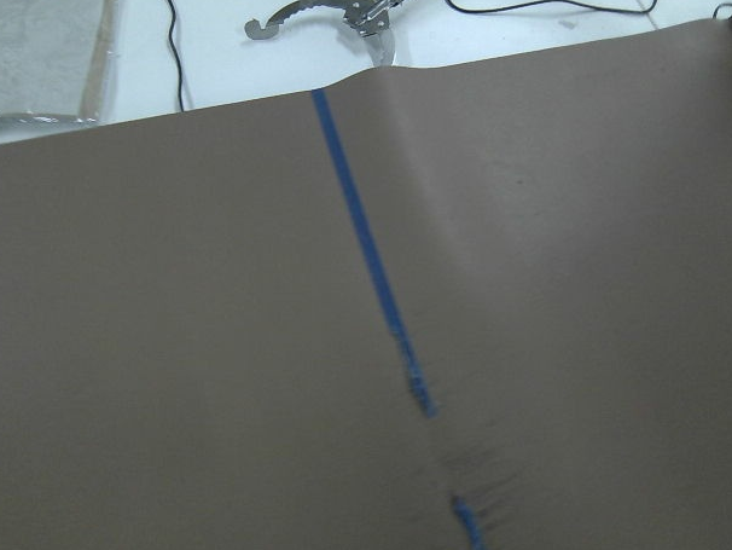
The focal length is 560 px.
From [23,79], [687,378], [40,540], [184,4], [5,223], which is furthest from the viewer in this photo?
[184,4]

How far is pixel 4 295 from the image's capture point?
351 mm

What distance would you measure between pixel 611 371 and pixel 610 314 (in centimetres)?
3.8

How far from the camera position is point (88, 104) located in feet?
1.738

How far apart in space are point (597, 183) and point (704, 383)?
15.2 cm

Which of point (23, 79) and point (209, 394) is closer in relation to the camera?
point (209, 394)

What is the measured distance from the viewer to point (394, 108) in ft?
1.389

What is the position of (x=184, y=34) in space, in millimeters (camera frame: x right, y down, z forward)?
(-189, -250, 587)

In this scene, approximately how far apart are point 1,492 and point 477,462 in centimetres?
26.3

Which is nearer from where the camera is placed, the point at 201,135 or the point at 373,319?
the point at 373,319

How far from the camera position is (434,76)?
438mm

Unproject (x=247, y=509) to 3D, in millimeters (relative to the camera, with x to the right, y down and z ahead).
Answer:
(-65, 128, 307)

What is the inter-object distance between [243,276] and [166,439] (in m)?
0.108

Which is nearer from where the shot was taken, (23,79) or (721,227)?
(721,227)

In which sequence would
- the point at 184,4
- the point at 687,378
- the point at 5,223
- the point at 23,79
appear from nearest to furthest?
the point at 687,378 → the point at 5,223 → the point at 23,79 → the point at 184,4

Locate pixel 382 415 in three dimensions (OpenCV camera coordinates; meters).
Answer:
(0.010, 0.082, 0.330)

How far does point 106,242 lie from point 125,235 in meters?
0.012

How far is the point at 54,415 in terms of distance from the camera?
1.060 ft

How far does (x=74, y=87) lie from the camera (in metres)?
0.536

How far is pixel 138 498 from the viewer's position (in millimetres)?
307

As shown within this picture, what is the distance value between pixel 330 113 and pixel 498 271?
0.171 meters

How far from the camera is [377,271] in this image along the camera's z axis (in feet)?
1.207

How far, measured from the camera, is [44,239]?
1.206ft
